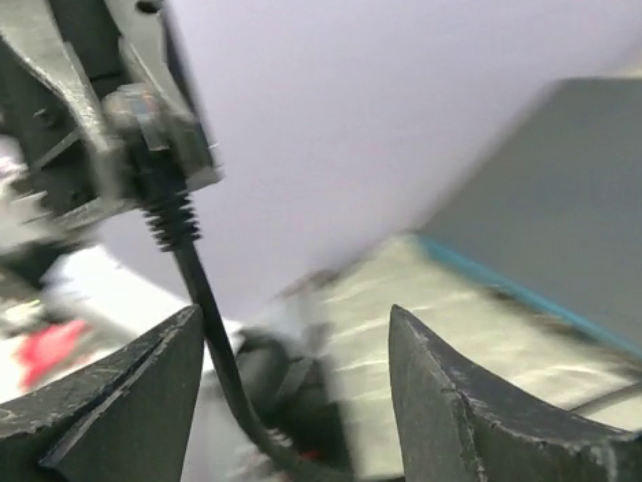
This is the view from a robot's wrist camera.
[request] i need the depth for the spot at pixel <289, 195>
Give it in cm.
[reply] ~79.1 cm
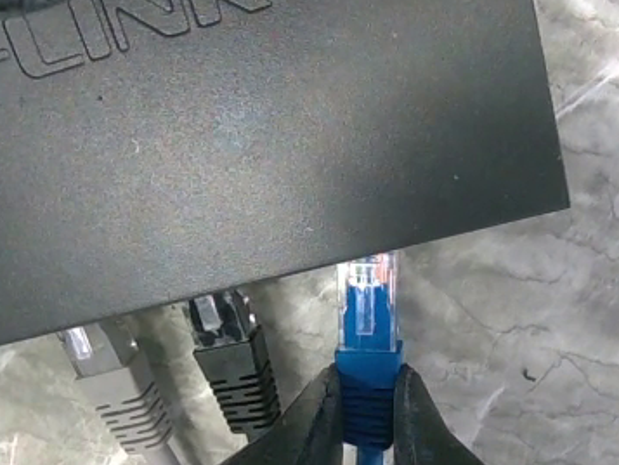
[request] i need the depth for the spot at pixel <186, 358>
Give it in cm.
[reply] ~16.3 cm
